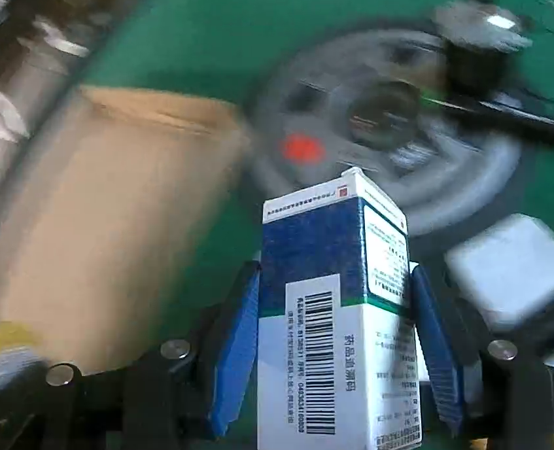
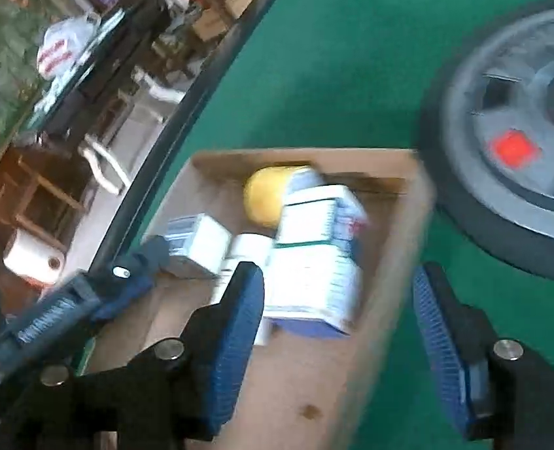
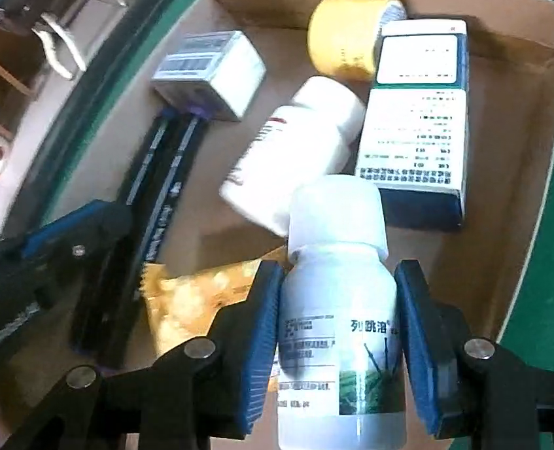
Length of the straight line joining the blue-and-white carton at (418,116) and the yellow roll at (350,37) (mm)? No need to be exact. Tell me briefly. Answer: Approximately 47 mm.
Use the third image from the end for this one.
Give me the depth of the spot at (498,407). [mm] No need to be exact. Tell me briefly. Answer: I'd say 63 mm.
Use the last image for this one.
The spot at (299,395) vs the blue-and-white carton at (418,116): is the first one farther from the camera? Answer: no
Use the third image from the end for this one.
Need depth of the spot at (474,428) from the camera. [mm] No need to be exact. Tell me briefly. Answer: Somewhere near 64 mm.
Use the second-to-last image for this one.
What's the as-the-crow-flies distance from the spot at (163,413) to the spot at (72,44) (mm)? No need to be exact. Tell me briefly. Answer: Close to 1893 mm.
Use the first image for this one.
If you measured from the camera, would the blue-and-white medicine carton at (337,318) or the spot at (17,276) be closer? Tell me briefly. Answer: The nearer one is the blue-and-white medicine carton at (337,318).
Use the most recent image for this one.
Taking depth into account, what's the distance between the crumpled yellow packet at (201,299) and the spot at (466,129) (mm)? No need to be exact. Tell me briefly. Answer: I'd say 113 mm.
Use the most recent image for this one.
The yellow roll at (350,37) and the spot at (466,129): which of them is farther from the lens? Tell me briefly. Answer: The yellow roll at (350,37) is further.
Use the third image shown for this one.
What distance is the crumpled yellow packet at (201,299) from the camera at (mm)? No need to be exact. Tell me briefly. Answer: The camera is 147 mm from the crumpled yellow packet at (201,299).
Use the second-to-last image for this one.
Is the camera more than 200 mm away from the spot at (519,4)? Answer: yes
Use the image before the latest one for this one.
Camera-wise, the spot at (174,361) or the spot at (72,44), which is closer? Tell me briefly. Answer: The spot at (174,361) is nearer the lens.
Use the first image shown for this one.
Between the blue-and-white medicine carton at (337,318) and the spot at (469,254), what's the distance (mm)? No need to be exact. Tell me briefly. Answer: ~115 mm
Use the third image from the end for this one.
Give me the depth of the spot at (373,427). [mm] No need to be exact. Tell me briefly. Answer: Roughly 87 mm.
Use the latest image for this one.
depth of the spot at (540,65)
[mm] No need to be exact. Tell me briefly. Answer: 140 mm from the camera.
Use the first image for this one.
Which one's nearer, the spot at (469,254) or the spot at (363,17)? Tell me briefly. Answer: The spot at (469,254) sits closer.
